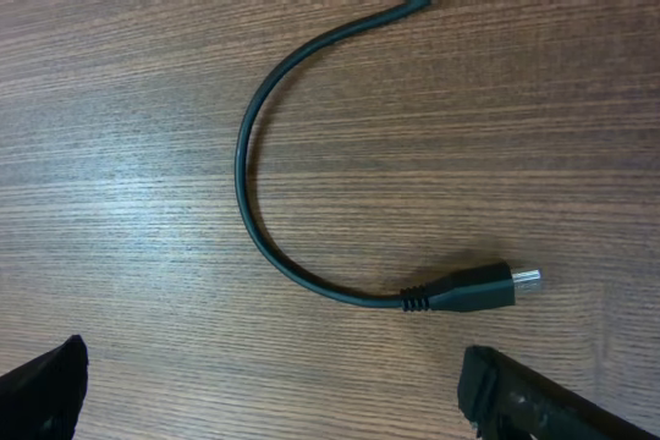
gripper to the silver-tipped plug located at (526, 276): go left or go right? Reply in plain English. Horizontally, the silver-tipped plug located at (526, 276) is offset from the gripper to the right.
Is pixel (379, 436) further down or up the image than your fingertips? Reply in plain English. Pixel (379, 436) is further down in the image.
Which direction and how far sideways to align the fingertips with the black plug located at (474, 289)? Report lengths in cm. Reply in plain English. The side offset from the fingertips to the black plug located at (474, 289) works out to 7.5 centimetres to the right.
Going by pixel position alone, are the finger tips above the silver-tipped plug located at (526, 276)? No.
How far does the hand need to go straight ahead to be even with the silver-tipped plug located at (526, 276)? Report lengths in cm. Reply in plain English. The forward offset of the silver-tipped plug located at (526, 276) from the gripper's fingertips along the gripper's pointing direction is 6.4 centimetres.
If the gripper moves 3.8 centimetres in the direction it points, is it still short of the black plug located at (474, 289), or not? yes
